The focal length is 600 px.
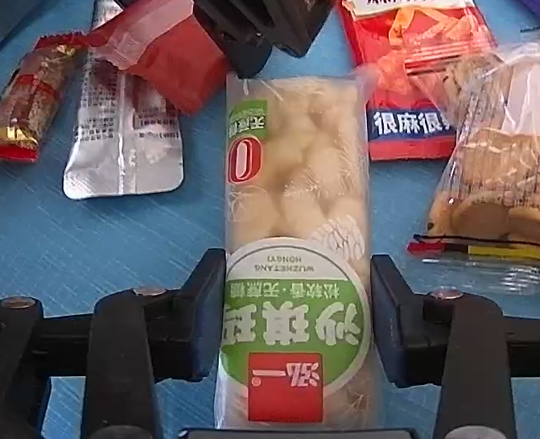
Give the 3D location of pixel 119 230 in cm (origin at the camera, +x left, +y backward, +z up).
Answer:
(4.9, -19.4, -0.4)

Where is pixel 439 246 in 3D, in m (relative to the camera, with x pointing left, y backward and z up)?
(-0.050, -0.175, -0.009)

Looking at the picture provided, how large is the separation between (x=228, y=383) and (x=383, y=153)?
0.347 ft

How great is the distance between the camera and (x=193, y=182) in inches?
7.99

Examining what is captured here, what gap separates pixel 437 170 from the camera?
0.657 feet

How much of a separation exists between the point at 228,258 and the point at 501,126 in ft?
0.286

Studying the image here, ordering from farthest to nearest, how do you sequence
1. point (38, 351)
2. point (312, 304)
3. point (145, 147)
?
point (145, 147), point (312, 304), point (38, 351)

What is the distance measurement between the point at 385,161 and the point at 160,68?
0.083 m

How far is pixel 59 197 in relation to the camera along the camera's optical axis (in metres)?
0.202

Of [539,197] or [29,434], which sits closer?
[29,434]

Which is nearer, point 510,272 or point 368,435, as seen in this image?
point 368,435

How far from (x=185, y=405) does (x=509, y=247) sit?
0.103 meters

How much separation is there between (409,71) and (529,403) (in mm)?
123

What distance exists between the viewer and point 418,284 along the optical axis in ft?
0.592

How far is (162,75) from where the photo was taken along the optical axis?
19.8cm

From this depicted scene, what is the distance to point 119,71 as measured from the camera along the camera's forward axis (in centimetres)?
21.5

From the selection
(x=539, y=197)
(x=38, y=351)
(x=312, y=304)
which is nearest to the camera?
(x=38, y=351)

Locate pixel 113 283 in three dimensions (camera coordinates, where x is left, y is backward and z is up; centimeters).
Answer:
(4.9, -18.6, -2.1)

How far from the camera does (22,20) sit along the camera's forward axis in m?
0.252

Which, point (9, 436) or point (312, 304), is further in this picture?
point (312, 304)

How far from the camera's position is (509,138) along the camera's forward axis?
0.519ft

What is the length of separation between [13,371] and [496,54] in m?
0.159

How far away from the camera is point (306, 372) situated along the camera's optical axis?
11.9 cm
